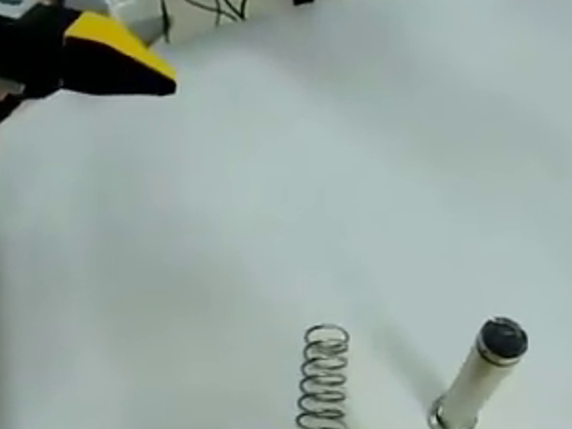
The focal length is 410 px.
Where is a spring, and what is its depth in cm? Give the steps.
Pixel: (322, 374)
Edges: (298, 400), (346, 401)
Apparent span = √((346 − 298)² + (401 − 400)²) = 48 px
Real span ≈ 1.6 cm
Distance = focal length × real span / apparent span = 410 × 1.6 / 48 = 13.7 cm
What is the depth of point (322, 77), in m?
0.288
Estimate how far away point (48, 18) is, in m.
0.107
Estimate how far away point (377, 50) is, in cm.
31.7
